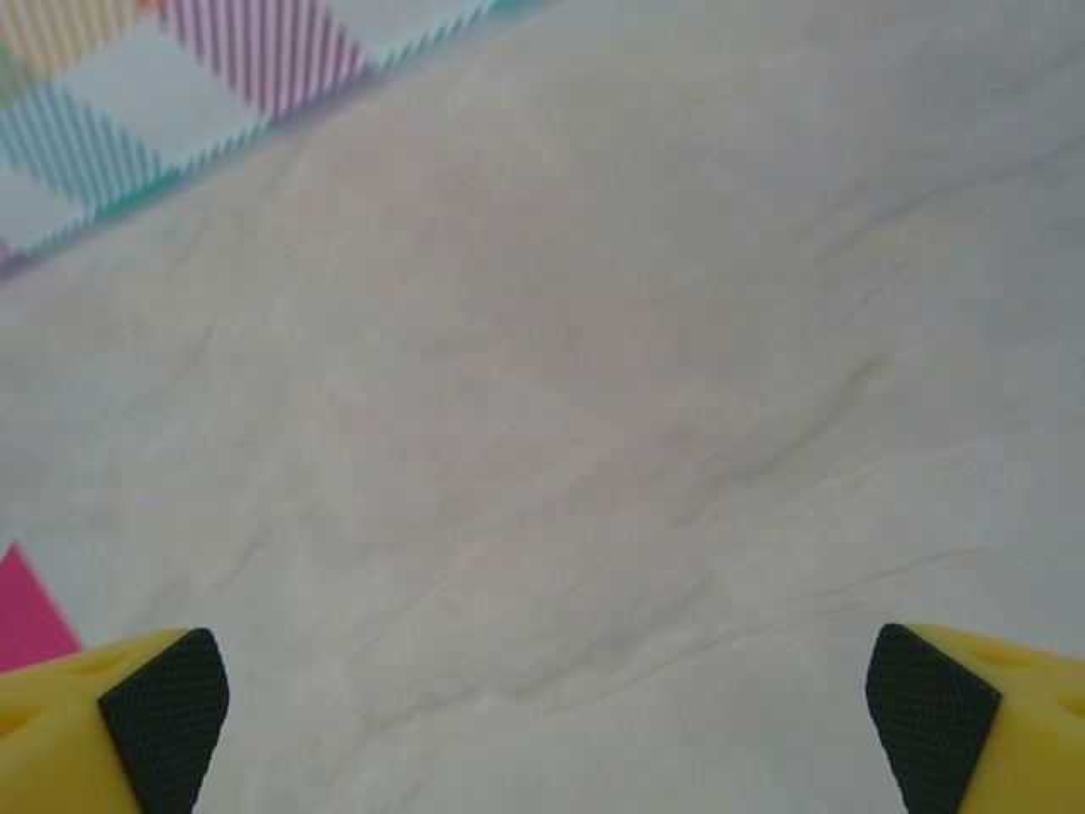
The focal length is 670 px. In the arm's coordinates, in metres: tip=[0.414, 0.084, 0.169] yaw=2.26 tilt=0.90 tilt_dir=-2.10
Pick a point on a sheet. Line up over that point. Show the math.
Sheet: at (29, 614)
Where the gripper would land: (727, 663)
Offset right in the image ≈ -0.395 m
Offset up in the image ≈ 0.029 m
Image right, in the arm's axes = (cos(yaw), sin(yaw)) = (cos(2.26), sin(2.26)) = (-0.636, 0.772)
Image up, in the arm's axes = (-sin(yaw), cos(yaw)) = (-0.772, -0.636)
Move = offset right × image right + offset up × image up = -0.395 × (-0.636, 0.772) + 0.029 × (-0.772, -0.636) = (0.229, -0.323) m
Goal = tip + move = (0.414, 0.084) + (0.229, -0.323) = (0.643, -0.239) m
Distance to move = √(0.229² + (-0.323)²) = 0.396 m
Lined up before moving (within 0.02 m)? 0.396 ≥ 0.02, so no
